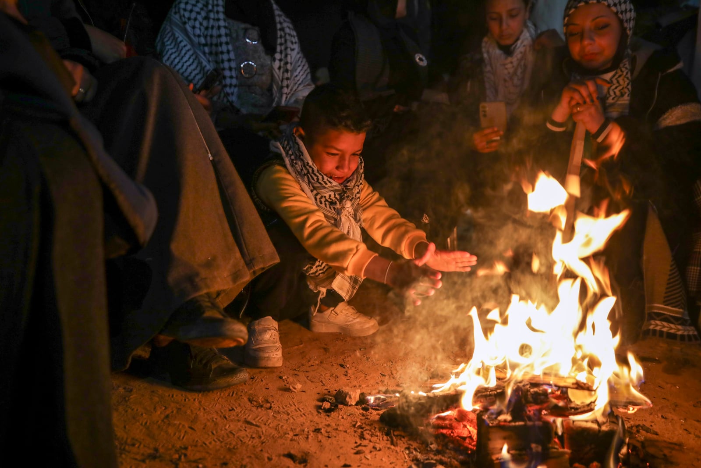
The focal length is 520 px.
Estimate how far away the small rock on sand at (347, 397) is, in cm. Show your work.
Edge pixels: (334, 397), (359, 396)
True span ~ 11.5 cm
Apparent span = sqrt((359 - 334)**2 + (397 - 396)**2) = 25 px
Depth = focal length * true span / apparent span = 520 * 11.5 / 25 = 239.2 cm
